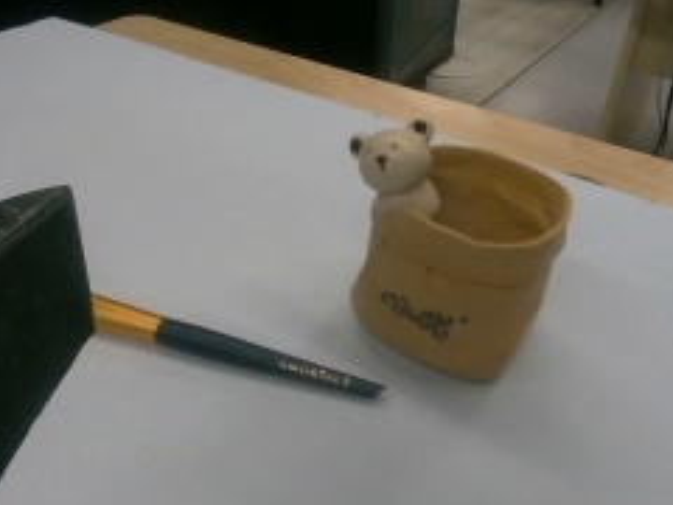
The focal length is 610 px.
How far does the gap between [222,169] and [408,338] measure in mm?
194

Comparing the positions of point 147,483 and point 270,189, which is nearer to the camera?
point 147,483

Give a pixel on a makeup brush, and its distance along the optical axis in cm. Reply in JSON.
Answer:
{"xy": [231, 349], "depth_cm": 26.7}

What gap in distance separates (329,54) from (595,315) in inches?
60.48

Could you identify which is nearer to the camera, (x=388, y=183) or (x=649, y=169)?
(x=388, y=183)

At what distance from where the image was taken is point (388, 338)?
0.27m

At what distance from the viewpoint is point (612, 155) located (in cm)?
45.9

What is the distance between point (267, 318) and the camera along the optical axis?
0.29 meters

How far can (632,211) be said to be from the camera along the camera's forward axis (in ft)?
1.20

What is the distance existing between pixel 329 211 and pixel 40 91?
291 millimetres

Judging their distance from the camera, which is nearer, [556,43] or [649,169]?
[649,169]

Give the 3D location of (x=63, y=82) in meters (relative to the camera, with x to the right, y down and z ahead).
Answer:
(-0.229, -0.143, 0.507)

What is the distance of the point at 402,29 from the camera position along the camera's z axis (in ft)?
5.89

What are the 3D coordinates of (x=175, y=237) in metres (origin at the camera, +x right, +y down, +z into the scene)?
(-0.090, -0.009, 0.344)

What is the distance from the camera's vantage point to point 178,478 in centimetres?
23.0

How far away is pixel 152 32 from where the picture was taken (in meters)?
0.66

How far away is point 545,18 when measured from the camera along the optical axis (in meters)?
2.84

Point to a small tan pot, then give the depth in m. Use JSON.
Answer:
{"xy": [464, 265], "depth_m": 0.226}

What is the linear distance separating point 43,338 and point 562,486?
0.675 ft
